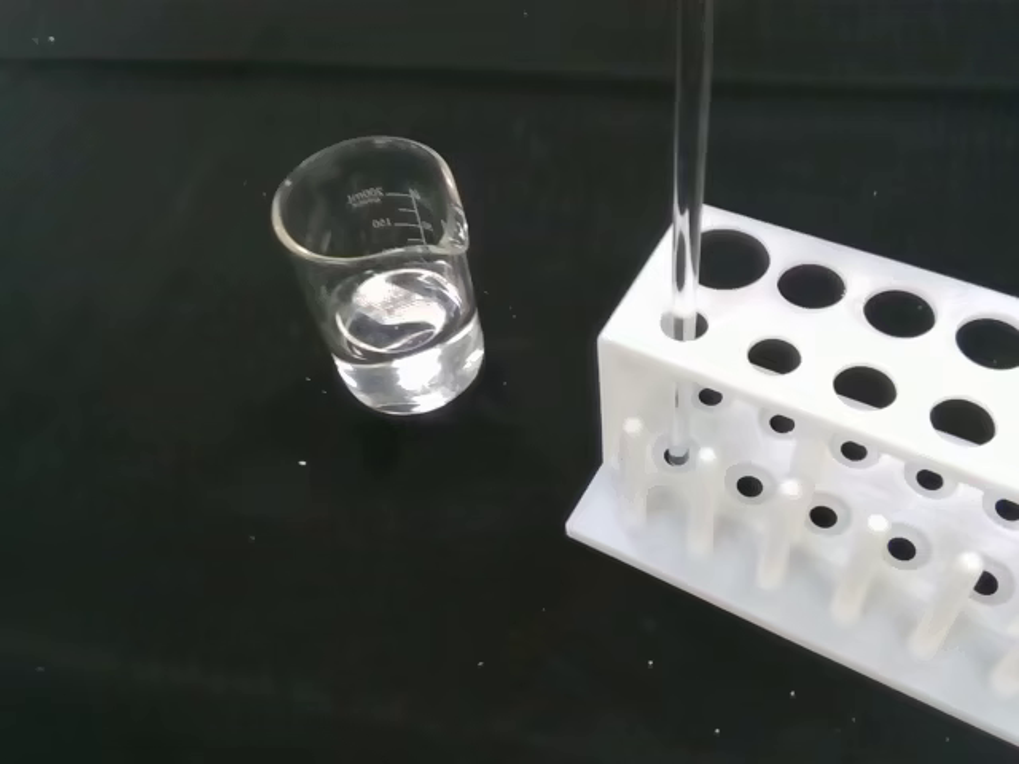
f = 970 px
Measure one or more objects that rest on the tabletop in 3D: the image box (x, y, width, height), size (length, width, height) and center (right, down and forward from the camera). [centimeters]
glass beaker: [271, 137, 213, 277]; [6.7, 6.5, 9.8]; [-4.8, -3.9, 39.2] cm

